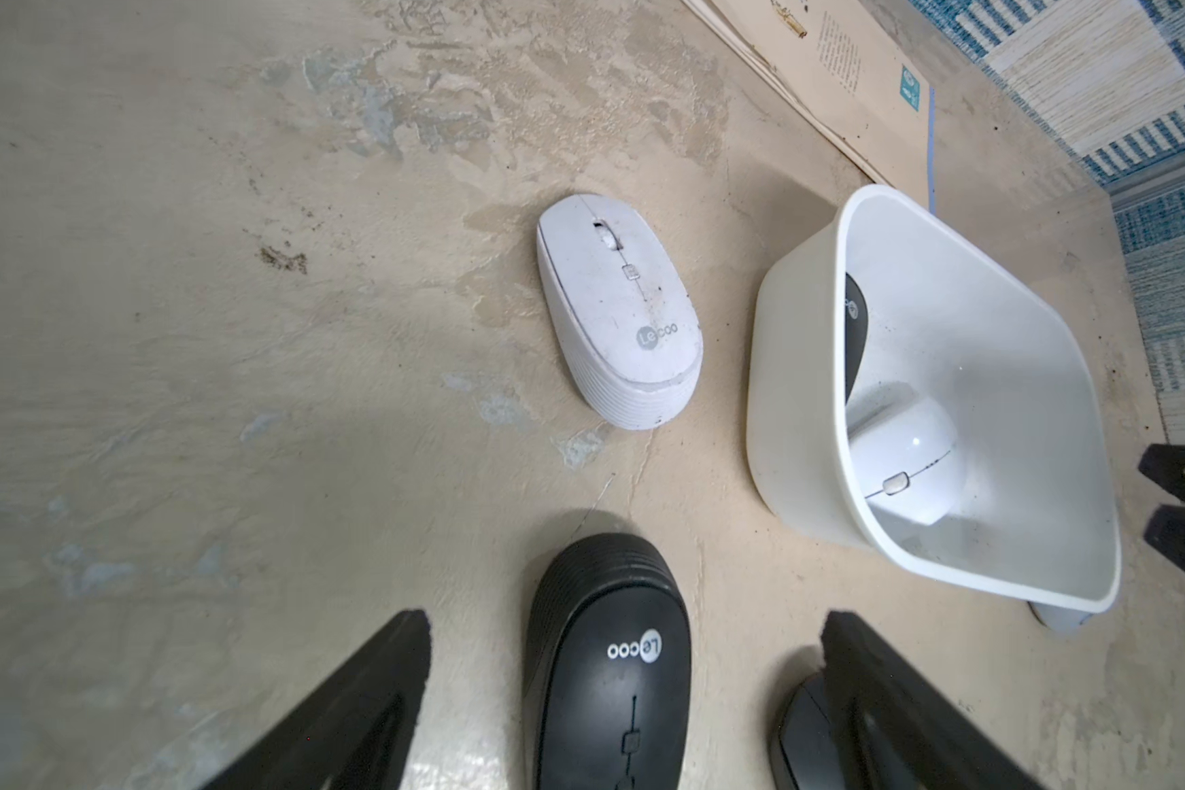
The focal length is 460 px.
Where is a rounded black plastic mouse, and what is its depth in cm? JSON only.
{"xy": [605, 714], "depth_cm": 14.0}
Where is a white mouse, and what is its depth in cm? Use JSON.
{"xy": [908, 461], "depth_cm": 24.3}
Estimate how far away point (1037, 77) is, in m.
0.541
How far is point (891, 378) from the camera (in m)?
0.296
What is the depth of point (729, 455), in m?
0.223
